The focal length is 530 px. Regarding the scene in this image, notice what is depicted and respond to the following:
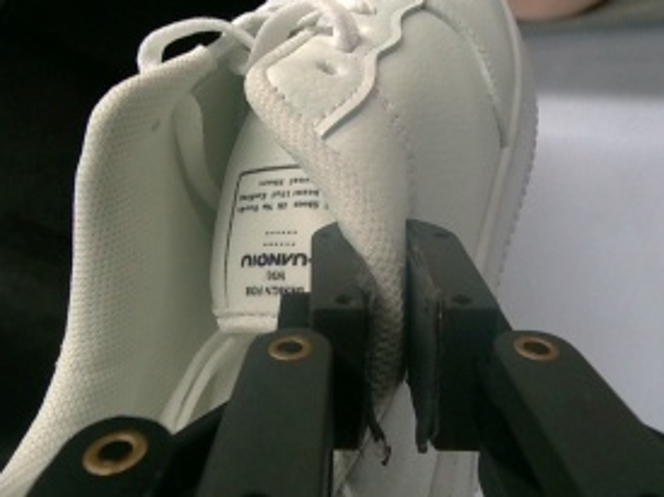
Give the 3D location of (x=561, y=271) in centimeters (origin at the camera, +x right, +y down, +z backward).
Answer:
(11.6, 1.2, -26.5)

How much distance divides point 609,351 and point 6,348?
129.6cm

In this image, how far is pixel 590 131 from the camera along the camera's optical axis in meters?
0.283

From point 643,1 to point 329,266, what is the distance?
0.970 ft

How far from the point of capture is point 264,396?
61mm

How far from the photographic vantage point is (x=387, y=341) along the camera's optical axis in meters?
0.091

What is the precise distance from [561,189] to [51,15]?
113.0cm

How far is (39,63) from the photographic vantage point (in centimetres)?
107.4

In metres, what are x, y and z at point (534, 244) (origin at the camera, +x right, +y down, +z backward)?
(0.109, -0.002, -0.282)

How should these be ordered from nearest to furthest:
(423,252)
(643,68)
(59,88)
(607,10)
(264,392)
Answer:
(264,392) < (423,252) < (643,68) < (607,10) < (59,88)

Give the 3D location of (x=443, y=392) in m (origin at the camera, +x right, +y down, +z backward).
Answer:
(0.016, 0.021, -0.077)

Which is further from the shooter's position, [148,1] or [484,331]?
[148,1]

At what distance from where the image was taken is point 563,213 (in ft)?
0.907

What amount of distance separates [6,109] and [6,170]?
12.2cm

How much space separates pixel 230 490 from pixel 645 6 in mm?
331

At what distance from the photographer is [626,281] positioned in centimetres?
23.7

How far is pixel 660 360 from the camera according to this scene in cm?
21.4

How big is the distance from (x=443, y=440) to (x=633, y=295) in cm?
19.4

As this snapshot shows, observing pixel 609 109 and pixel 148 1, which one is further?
pixel 148 1

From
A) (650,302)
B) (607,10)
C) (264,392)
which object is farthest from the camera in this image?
(607,10)

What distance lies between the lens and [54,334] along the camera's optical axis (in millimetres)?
1226

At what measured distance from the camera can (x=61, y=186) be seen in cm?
114.3

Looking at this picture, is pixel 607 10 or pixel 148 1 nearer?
pixel 607 10
